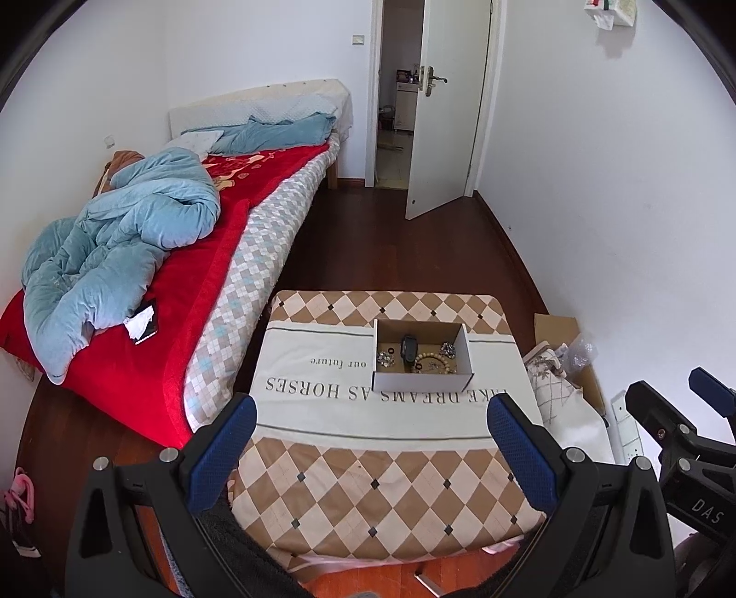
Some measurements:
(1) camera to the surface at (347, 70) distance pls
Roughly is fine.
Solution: Close to 59 inches.
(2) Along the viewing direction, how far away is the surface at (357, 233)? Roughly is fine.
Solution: Somewhere near 68 inches.
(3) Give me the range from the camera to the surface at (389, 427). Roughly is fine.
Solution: Maybe 19 inches.
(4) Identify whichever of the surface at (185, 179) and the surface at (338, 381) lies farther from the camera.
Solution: The surface at (185, 179) is further away.
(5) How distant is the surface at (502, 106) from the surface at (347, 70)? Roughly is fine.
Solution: roughly 46 inches
